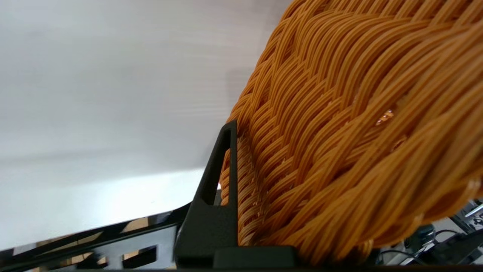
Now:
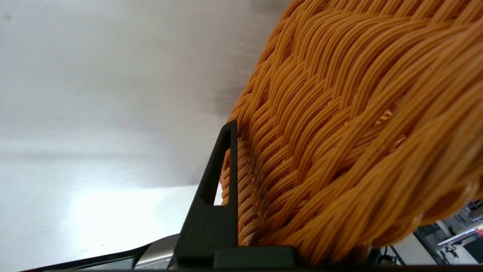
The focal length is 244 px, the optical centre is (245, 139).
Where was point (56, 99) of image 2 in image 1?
[121, 41]
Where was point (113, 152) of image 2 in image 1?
[161, 95]
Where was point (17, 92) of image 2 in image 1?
[96, 36]
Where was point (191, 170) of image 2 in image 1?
[222, 115]
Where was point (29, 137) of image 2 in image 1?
[101, 80]
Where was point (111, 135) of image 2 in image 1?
[159, 76]
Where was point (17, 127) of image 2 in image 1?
[94, 69]
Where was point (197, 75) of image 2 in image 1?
[222, 14]
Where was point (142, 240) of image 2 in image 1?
[183, 199]
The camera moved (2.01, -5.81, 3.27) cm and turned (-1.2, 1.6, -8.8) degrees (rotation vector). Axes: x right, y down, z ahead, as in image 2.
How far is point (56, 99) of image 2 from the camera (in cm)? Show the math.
Match in image 1: (121, 41)
Lens distortion: small
Without the rotation = (121, 41) rotated by (1.2, -1.6, 8.8) degrees = (128, 15)
Disparity in y = 15 - 99 = -84 px
Pixels from centre = 15 - 139 = -124 px
Depth = (focal length · move down - pixels from centre · move ahead) / disparity = (244 · (-5.81) - (-124) · 3.27) / (-84) = (-1417.64 - (-405.48)) / (-84) = -1012.16 / (-84) = 12.0 cm
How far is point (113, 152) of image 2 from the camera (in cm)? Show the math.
Match in image 1: (161, 95)
Lens distortion: small
Without the rotation = (161, 95) rotated by (1.2, -1.6, 8.8) degrees = (161, 76)
Disparity in y = 76 - 152 = -76 px
Pixels from centre = 76 - 139 = -63 px
Depth = (focal length · move down - pixels from centre · move ahead) / disparity = (244 · (-5.81) - (-63) · 3.27) / (-76) = (-1417.64 - (-206.01)) / (-76) = -1211.63 / (-76) = 15.9 cm
